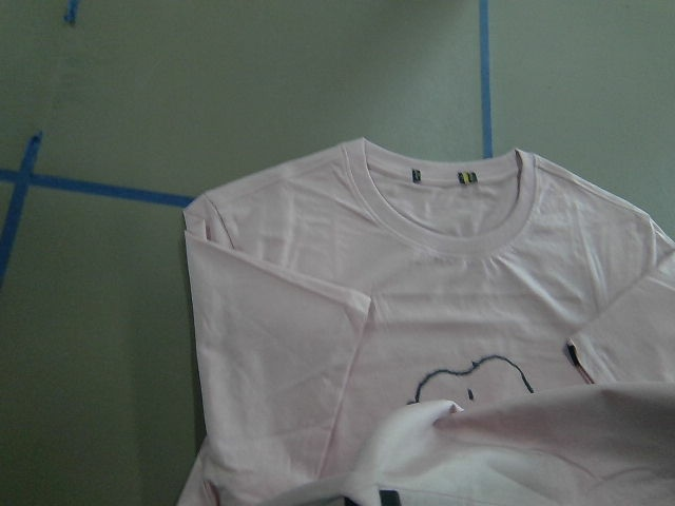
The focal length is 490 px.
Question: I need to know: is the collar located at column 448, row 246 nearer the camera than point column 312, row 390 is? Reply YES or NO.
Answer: NO

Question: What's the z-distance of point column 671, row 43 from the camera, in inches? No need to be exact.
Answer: 23 inches

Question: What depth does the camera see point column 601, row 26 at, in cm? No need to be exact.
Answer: 56 centimeters

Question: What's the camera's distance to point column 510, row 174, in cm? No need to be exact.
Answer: 48 centimeters

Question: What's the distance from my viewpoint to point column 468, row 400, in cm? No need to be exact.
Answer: 41 centimeters

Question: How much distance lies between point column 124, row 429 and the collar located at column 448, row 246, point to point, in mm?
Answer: 301 millimeters

